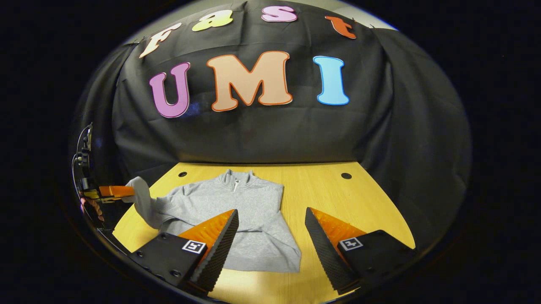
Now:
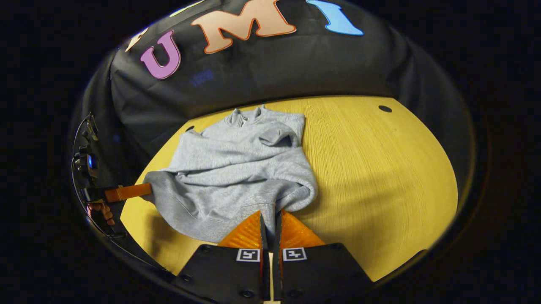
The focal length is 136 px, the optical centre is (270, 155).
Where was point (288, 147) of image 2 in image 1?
[271, 212]
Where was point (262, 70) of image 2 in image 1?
[255, 138]
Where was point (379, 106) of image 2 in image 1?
[342, 174]
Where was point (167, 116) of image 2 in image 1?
[160, 153]
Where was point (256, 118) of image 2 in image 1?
[247, 183]
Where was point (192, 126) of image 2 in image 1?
[185, 173]
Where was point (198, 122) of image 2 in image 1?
[190, 169]
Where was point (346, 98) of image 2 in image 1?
[316, 166]
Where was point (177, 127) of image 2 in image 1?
[167, 166]
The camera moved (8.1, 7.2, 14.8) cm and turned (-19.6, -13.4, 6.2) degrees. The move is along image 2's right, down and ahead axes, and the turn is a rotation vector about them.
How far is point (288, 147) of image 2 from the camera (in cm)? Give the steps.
Match in image 1: (271, 212)
Lens distortion: too large to triangulate
Depth by eye ≈ 26.3 cm
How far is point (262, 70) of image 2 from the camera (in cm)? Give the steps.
Match in image 1: (255, 138)
Lens distortion: too large to triangulate
Depth by eye ≈ 43.8 cm
